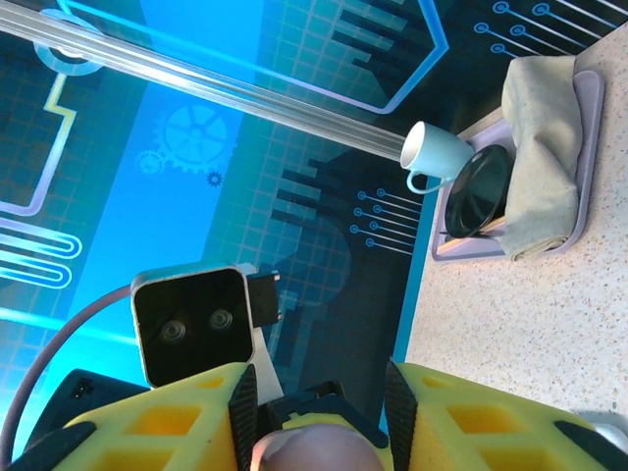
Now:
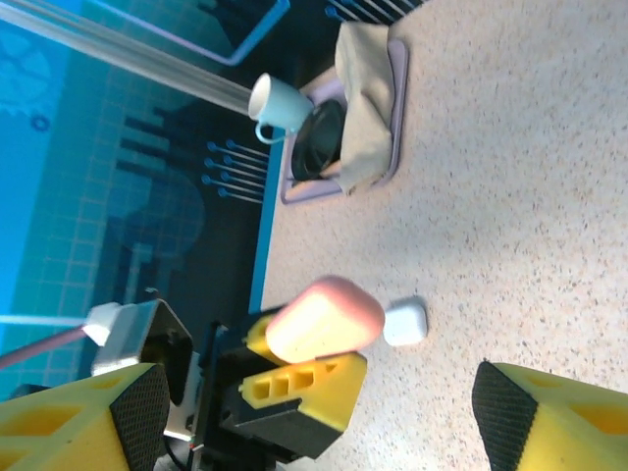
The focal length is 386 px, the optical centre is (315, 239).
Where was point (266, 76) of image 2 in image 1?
[421, 123]
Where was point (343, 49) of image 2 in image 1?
[513, 88]
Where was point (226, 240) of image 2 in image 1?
[370, 293]
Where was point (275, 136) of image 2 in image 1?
[428, 186]
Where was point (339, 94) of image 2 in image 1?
[505, 139]
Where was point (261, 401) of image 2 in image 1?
out of view
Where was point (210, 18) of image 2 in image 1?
[364, 71]
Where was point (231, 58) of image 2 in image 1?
[384, 108]
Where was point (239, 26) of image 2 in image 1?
[394, 75]
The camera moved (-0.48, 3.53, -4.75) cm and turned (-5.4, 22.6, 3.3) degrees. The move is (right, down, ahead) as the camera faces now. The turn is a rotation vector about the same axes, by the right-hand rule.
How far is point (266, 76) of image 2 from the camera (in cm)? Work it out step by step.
In image 1: (421, 123)
Lens distortion: small
Without the rotation = (421, 123) rotated by (5.4, -22.6, -3.3) degrees = (259, 84)
Shift in y = 84 - 76 = 8 px, too small to triangulate
Depth by eye ≈ 68.7 cm
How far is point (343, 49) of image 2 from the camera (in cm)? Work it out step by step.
In image 1: (513, 88)
Lens distortion: small
Without the rotation = (513, 88) rotated by (5.4, -22.6, -3.3) degrees = (341, 57)
Shift in y = 57 - 49 = 8 px, too small to triangulate
Depth by eye ≈ 56.5 cm
